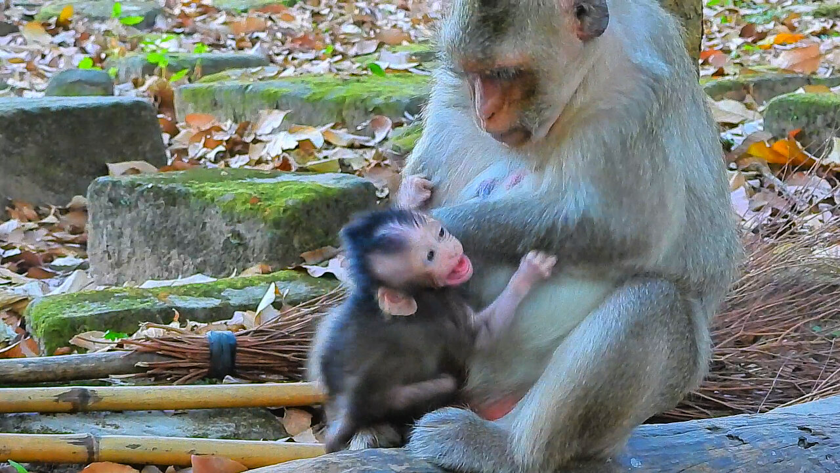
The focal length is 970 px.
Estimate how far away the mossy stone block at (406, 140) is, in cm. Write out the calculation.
Opposite edges: (418, 121), (396, 154)
True size ~ 26.3 cm
Size in the image = sqrt((418 - 396)**2 + (154 - 121)**2) = 40 px
Depth = focal length * true size / size in the image = 970 * 26.3 / 40 = 637.8 cm
